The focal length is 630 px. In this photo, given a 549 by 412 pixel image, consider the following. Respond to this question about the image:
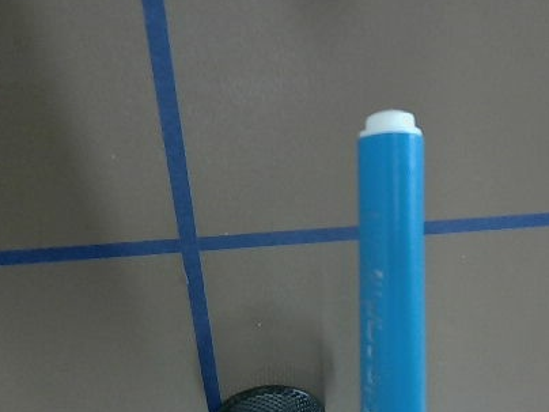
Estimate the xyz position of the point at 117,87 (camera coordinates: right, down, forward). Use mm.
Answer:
(-78, -59, 325)

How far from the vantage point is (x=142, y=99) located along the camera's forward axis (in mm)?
329

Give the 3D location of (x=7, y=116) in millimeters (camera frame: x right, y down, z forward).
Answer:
(-133, -45, 331)

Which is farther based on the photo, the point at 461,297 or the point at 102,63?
the point at 461,297

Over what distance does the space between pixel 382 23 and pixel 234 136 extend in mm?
97

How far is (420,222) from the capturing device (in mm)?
129

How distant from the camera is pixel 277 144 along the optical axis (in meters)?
0.34

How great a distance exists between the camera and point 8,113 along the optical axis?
12.98 inches

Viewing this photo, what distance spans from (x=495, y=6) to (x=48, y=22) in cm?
21.6

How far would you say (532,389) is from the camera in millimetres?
457

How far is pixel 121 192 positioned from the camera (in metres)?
0.36

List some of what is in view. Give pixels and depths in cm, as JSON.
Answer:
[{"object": "blue pen", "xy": [390, 343], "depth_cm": 12.6}]

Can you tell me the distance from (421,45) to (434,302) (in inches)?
6.78

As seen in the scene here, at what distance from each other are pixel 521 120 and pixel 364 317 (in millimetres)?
251

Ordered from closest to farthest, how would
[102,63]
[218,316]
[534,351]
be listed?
[102,63], [218,316], [534,351]

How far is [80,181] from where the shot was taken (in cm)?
35.1

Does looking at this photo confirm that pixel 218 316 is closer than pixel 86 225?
No

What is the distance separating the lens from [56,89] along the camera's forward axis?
0.33 m
